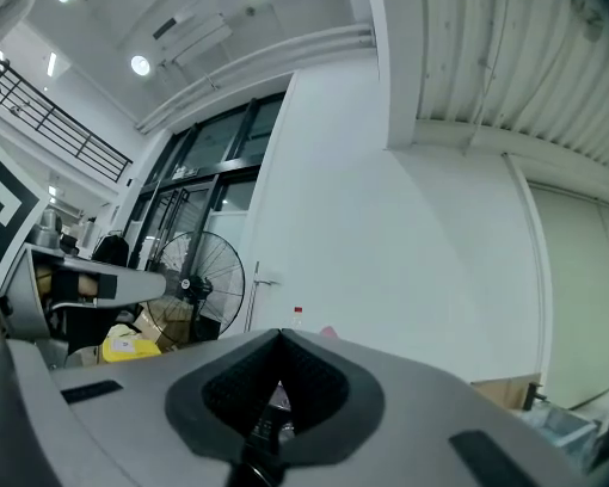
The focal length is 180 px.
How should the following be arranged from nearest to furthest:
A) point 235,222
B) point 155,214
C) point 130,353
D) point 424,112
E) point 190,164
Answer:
1. point 130,353
2. point 424,112
3. point 235,222
4. point 155,214
5. point 190,164

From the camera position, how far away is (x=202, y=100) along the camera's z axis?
9.787 ft

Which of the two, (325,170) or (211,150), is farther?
(211,150)

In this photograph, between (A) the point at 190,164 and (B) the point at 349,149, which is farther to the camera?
(A) the point at 190,164

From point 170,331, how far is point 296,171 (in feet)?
5.727

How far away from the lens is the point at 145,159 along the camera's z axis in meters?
3.024

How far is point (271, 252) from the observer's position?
1.308 meters

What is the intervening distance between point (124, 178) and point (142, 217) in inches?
75.78

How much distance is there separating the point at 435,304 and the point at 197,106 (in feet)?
16.416

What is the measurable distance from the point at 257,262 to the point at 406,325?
1.047 meters

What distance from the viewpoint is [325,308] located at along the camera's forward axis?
1.077 m

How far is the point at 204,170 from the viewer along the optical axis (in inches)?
92.38

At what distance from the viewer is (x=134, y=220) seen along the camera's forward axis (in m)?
2.725

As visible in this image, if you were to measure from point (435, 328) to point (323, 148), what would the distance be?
5.189 ft

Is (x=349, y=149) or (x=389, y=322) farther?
(x=349, y=149)

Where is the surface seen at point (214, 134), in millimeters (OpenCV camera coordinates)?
(-1751, -2196, 2986)

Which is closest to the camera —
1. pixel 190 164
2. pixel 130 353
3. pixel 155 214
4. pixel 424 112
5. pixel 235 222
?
pixel 130 353

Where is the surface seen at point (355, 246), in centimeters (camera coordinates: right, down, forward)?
(32.8, 1.9, 115.6)

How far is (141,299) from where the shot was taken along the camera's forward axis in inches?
4.11

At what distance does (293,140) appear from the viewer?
166.2 centimetres

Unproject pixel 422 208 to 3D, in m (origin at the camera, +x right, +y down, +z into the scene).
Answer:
(0.797, -0.233, 1.114)

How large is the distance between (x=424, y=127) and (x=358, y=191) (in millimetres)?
848

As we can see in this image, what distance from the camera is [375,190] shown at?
1245mm
